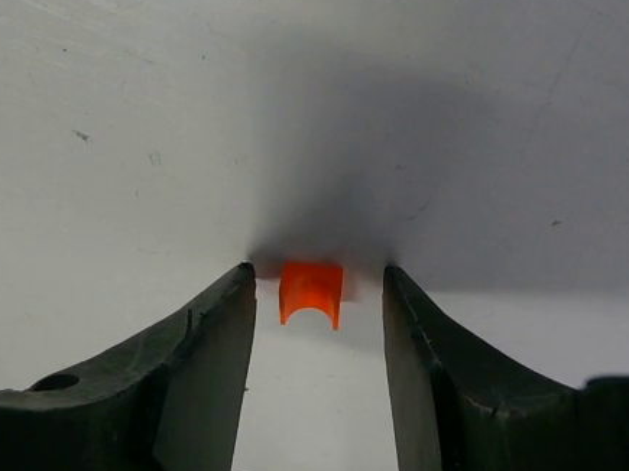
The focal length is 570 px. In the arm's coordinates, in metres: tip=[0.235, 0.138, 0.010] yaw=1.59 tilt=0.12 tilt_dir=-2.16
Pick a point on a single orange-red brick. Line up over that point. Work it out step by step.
Single orange-red brick: pixel (308, 295)
Where the gripper would land: (316, 278)
Error right in the image: about -0.002 m
Error up in the image: about -0.002 m
Image right, in the arm's axes = (cos(yaw), sin(yaw)) = (cos(1.59), sin(1.59)) = (-0.019, 1.000)
Image up, in the arm's axes = (-sin(yaw), cos(yaw)) = (-1.000, -0.019)
Move = error right * image right + error up * image up = -0.002 * (-0.019, 1.000) + (-0.002) * (-1.000, -0.019) = (0.002, -0.002) m
Goal = tip + move = (0.235, 0.138) + (0.002, -0.002) = (0.237, 0.136) m
Distance to move = sqrt(0.002^2 + (-0.002)^2) = 0.003 m
Lined up before the move (within 0.02 m)? 0.003 < 0.02, so yes
